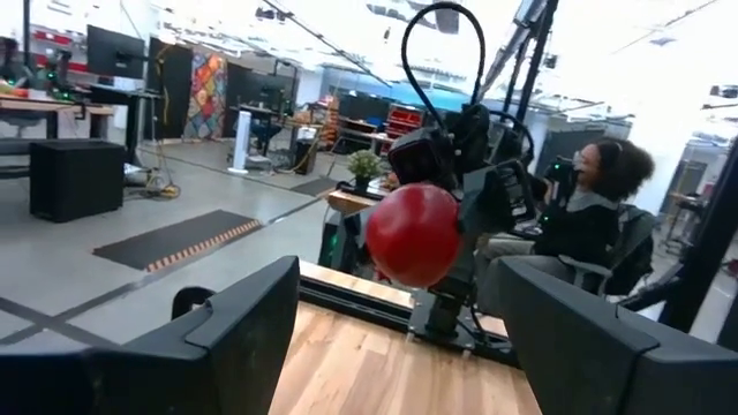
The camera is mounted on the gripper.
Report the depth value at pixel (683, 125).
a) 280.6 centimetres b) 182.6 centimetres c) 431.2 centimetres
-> c) 431.2 centimetres
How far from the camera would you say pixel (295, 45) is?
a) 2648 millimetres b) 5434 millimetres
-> b) 5434 millimetres
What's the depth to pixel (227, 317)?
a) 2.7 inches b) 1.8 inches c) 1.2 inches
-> a) 2.7 inches
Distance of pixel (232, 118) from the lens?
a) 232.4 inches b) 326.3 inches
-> a) 232.4 inches
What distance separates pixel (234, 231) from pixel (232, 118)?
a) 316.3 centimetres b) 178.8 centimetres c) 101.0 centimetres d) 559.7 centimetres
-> a) 316.3 centimetres
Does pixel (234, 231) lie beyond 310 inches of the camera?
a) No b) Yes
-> a) No
